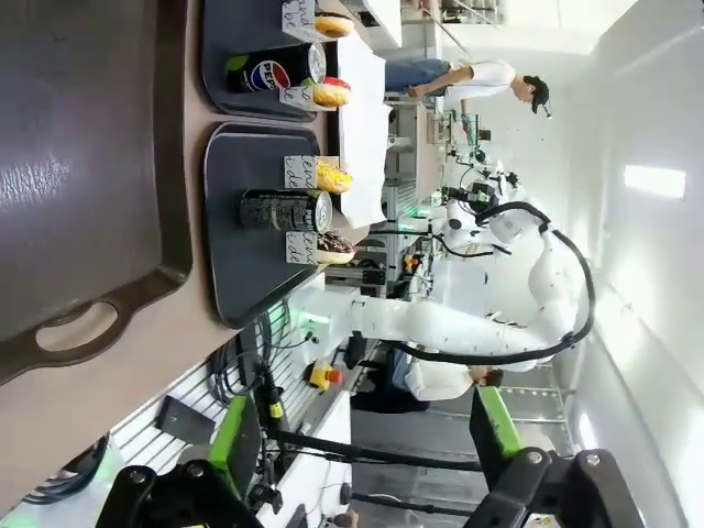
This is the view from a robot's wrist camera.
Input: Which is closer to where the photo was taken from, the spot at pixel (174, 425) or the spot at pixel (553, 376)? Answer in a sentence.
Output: Between the spot at pixel (174, 425) and the spot at pixel (553, 376), the one closer to the camera is the spot at pixel (174, 425).
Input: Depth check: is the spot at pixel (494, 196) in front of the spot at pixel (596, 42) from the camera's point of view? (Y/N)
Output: Y
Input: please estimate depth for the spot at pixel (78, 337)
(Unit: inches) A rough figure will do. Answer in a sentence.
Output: The spot at pixel (78, 337) is at a depth of 11 in.
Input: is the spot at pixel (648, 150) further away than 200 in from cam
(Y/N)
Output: N
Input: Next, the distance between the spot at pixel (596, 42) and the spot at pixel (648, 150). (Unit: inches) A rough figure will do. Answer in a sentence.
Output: In the real scene, the spot at pixel (596, 42) and the spot at pixel (648, 150) are separated by 62 in, point to point.
